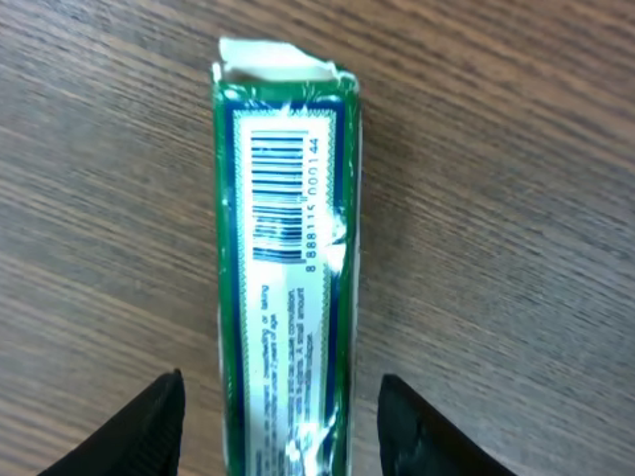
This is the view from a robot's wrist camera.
Alignment to the green package at (286, 93), two components please: lateral and vertical. Give it in inches. Reply in plain English.
In the plane normal to the approach direction, the tool must move to align with the green package at (286, 93) by 0.0 inches to the right and 2.5 inches up.
